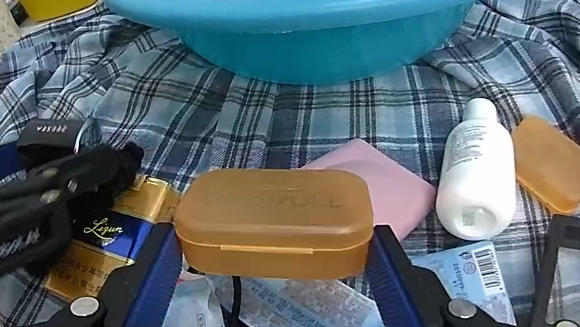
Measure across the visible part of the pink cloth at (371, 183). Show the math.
True span: about 6.0 cm
Endpoints: (326, 153), (424, 219)
Span in pixels = sqrt((424 - 326)^2 + (219 - 153)^2) = 118 px
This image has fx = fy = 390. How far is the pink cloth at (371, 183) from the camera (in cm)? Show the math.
Depth = focal length * true span / span in pixels = 390 * 6.0 / 118 = 19.8 cm
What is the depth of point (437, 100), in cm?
24.1
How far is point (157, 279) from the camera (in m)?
0.089
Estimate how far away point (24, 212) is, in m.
0.116
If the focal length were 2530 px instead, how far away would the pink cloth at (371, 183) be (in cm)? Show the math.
Depth = focal length * true span / span in pixels = 2530 * 6.0 / 118 = 128.6 cm
